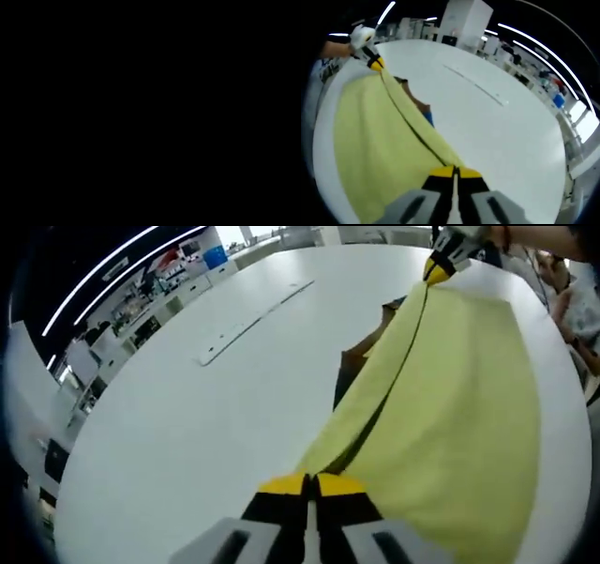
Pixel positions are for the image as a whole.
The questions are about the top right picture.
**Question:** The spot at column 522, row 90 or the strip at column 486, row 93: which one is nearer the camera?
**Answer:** That would be the strip at column 486, row 93.

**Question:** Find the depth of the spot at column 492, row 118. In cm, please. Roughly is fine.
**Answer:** It's 22 cm away.

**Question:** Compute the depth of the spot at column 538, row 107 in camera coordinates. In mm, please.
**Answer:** It's roughly 413 mm from the lens.

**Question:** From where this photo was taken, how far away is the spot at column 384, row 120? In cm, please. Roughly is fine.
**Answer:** Roughly 13 cm.

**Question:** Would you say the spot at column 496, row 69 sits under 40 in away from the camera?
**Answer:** Yep.

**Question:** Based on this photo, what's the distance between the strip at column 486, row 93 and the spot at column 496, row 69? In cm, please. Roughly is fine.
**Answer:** My estimate is 53 cm.

